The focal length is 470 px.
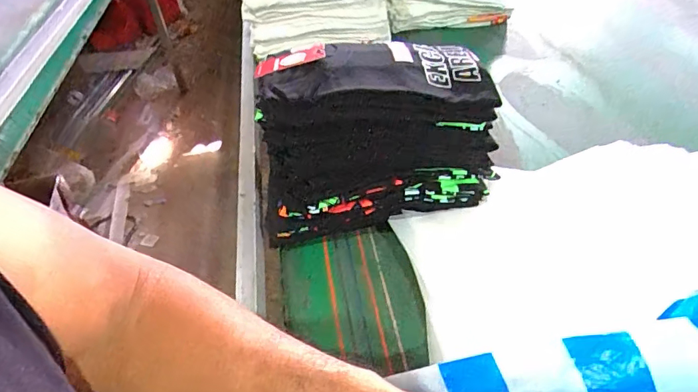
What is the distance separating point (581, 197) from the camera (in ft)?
2.23

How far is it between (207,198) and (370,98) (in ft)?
5.32

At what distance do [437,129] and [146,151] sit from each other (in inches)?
78.94

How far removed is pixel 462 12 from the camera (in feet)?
3.55

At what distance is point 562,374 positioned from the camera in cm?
42.8

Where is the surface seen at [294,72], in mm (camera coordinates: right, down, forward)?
(-65, -148, 564)

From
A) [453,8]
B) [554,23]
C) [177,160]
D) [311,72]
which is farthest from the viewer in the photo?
[177,160]

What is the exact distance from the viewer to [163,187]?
208.2cm

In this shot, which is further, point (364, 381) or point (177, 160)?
point (177, 160)

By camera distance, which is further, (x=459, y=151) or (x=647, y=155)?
(x=647, y=155)

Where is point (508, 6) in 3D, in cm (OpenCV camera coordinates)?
(37.7, -44.9, 111.1)

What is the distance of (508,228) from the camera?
2.073ft

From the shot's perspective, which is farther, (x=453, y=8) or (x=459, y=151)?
(x=453, y=8)

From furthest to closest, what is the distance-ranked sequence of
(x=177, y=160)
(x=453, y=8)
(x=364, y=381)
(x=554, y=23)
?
(x=177, y=160) → (x=554, y=23) → (x=453, y=8) → (x=364, y=381)

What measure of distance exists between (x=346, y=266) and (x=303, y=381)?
0.28m

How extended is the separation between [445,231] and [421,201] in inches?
2.09

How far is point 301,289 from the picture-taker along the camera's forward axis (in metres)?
0.67

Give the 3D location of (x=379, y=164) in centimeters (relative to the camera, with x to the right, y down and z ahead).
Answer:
(3.8, -4.0, 59.1)

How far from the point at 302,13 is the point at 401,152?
493mm

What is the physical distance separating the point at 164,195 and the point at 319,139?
5.559 ft

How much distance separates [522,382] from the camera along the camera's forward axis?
42.9 centimetres

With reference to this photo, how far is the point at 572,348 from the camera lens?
17.12 inches

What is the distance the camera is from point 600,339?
1.421 ft
